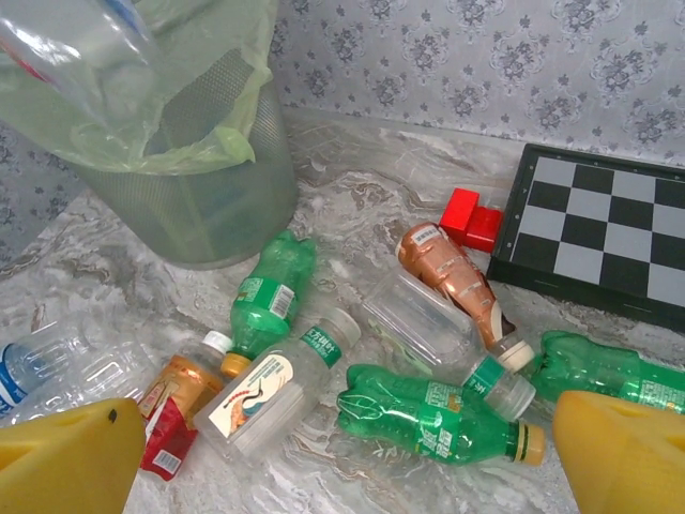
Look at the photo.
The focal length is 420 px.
Prompt: If you set aside whichever of the green bottle near x=439, y=412 and the small red block near x=469, y=220 is farther from the camera, is the small red block near x=469, y=220 what remains?
Response: no

Prompt: Sorting objects by depth in ascending order, with depth measured from the camera, which comes first, the small red block near x=469, y=220 or the green bottle near x=439, y=412?
Response: the green bottle

Prompt: Suppose a camera move to centre the small red block near x=469, y=220 is too large. Which side of centre will the small red block near x=469, y=220 end up on, right or left?
Response: left

Prompt: If this photo were rotated 180 degrees, which would then sit nearer the top edge, the small red block near x=469, y=220 or the green bottle near x=439, y=412?
Response: the green bottle

Prompt: With sorted(objs, key=lambda o: o.x), would the small red block near x=469, y=220 appear before or after a detection at the image's centre column?
Response: after

